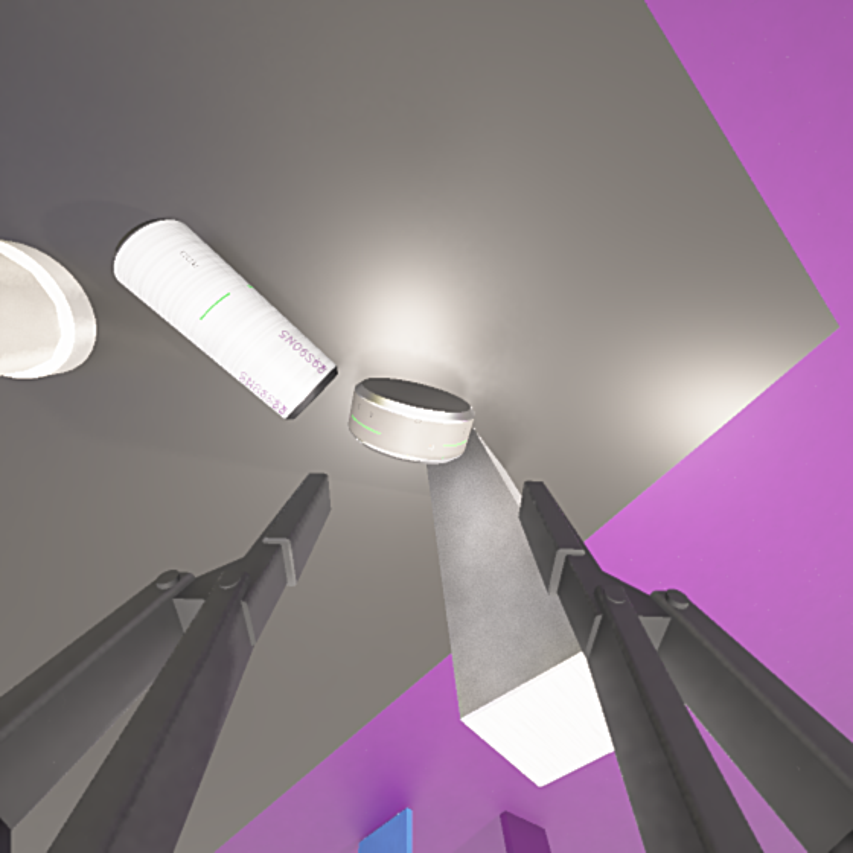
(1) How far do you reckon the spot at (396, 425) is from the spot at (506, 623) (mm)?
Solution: 113 mm
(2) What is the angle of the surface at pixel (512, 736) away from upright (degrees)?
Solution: 90°
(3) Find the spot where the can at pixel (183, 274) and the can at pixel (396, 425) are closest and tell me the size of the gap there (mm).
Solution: 17 mm
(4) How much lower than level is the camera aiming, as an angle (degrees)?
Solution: 71°
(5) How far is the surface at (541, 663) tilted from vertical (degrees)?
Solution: 1°
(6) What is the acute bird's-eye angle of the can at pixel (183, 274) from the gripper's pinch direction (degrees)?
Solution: 44°
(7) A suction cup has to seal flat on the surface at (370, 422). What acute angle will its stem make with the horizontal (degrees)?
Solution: 51°
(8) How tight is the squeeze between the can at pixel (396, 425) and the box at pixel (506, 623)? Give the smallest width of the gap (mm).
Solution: 11 mm
